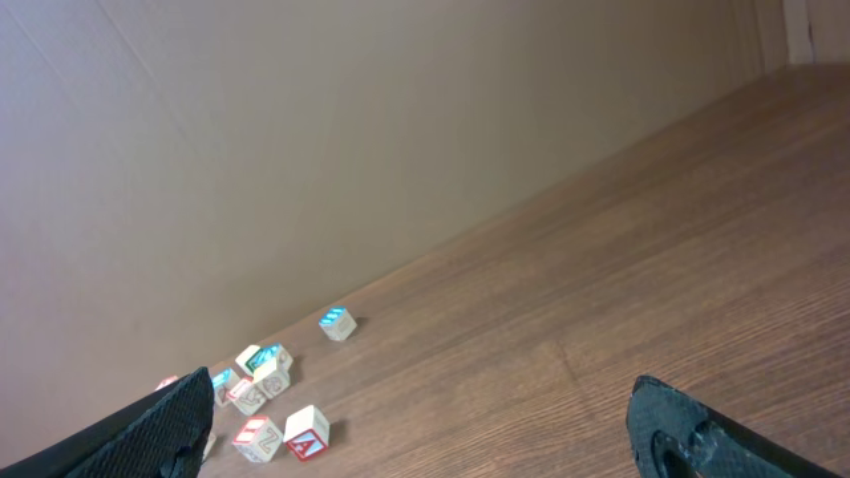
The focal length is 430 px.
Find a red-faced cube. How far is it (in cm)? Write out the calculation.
Location: (308, 426)
Endpoints: (293, 415), (320, 451)
Apparent size = √((320 - 293)² + (451 - 415)²) = 45 px
Actual size ≈ 4.0 cm
Depth = focal length × actual size / apparent size = 430 × 4.0 / 45 = 38.2 cm
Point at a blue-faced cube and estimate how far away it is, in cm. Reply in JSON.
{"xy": [338, 324], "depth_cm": 53.9}
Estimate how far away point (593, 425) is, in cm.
28.1
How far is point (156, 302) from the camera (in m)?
0.639
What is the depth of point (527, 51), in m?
0.553
